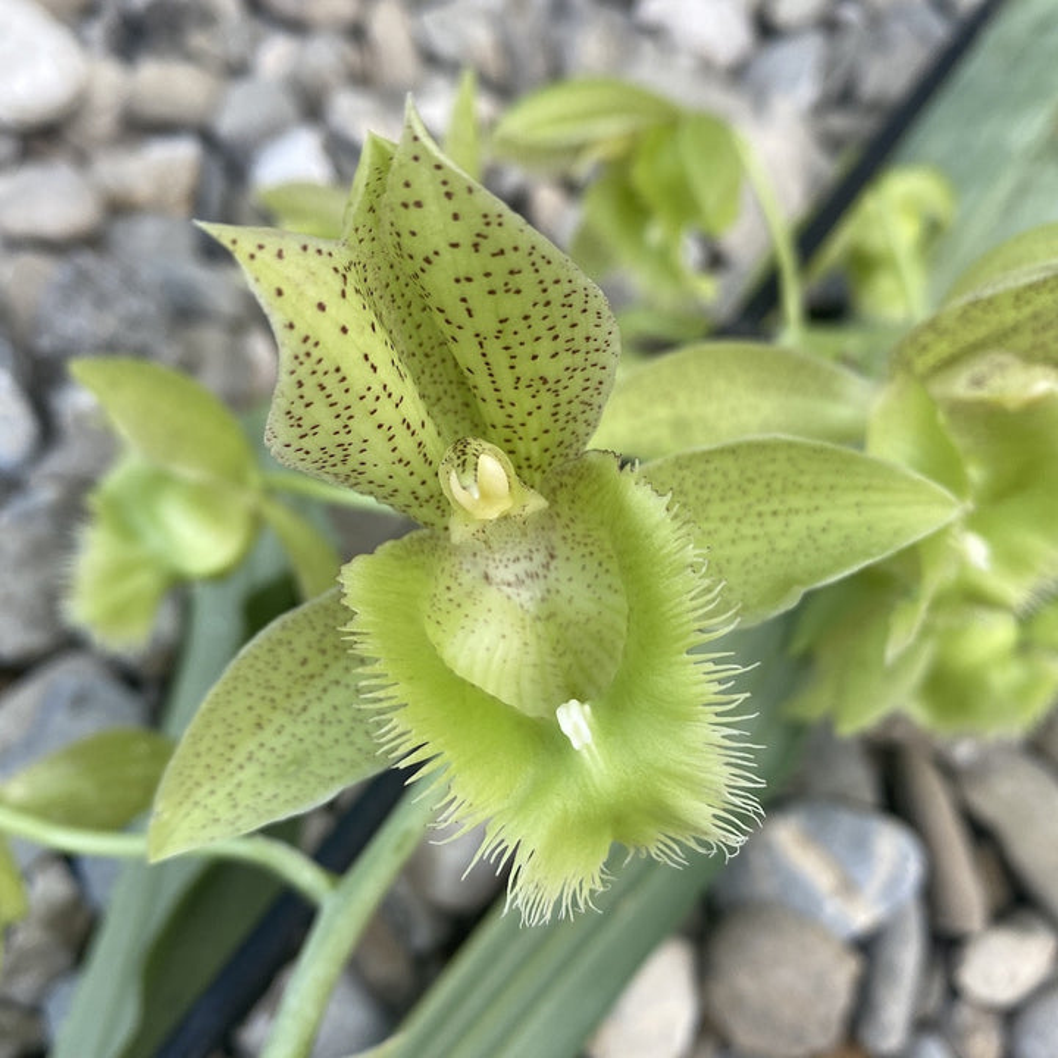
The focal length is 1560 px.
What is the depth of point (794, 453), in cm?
14.7
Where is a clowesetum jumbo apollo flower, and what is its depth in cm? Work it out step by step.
Pixel: (525, 542)
Edge pixels: (413, 113), (537, 919)
Apparent size = √((537 − 413)² + (919 − 113)²) = 815 px
Real size ≈ 7.2 cm
Distance = focal length × real size / apparent size = 1560 × 7.2 / 815 = 13.8 cm
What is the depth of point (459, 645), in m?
0.138
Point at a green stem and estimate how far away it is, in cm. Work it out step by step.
Pixel: (344, 927)
Edge pixels: (271, 1057), (420, 789)
Apparent size = √((420 − 271)² + (1057 − 789)²) = 307 px
Real size ≈ 3.0 cm
Distance = focal length × real size / apparent size = 1560 × 3.0 / 307 = 15.2 cm
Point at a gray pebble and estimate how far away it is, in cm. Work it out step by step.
Pixel: (828, 866)
Edge pixels: (728, 866), (925, 867)
Apparent size = √((925 − 728)² + (867 − 866)²) = 197 px
Real size ≈ 2.9 cm
Distance = focal length × real size / apparent size = 1560 × 2.9 / 197 = 23.0 cm
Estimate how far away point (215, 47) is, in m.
0.278
